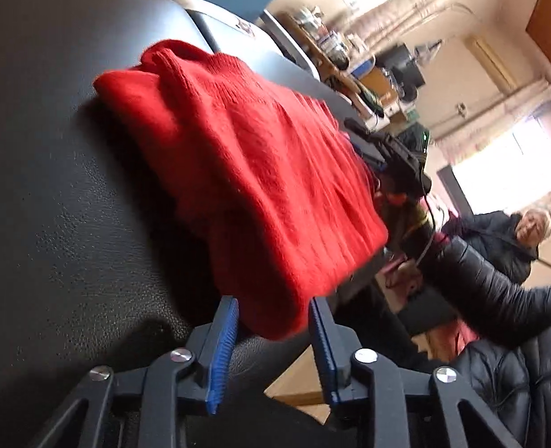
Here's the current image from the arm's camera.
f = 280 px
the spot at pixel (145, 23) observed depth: 25.8cm
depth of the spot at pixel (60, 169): 12.5cm
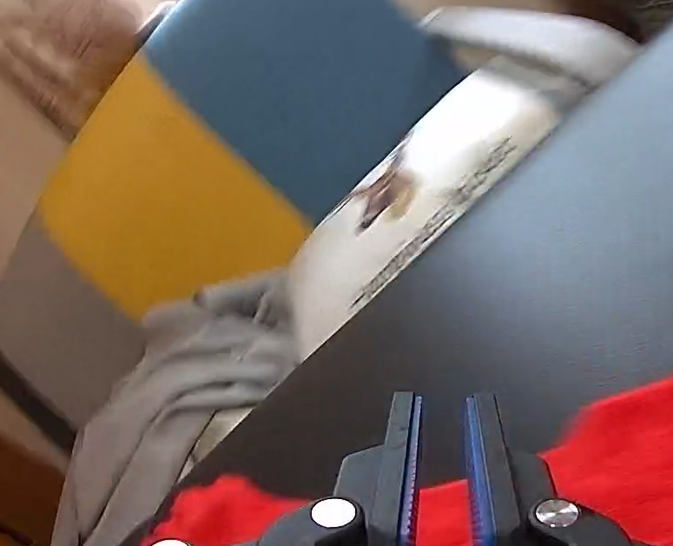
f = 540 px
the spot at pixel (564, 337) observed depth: 26.3cm
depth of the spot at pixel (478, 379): 29.5cm
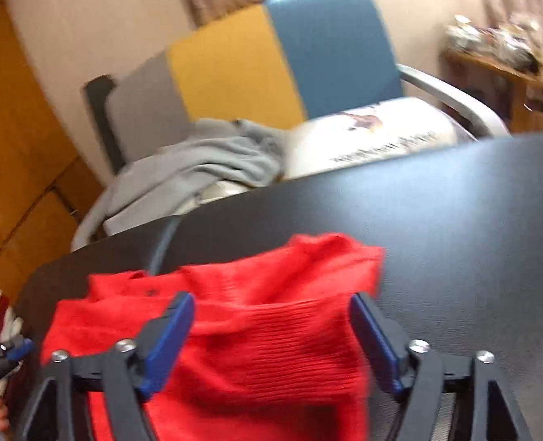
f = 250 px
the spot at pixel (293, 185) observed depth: 37.5cm
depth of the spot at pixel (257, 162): 69.5cm
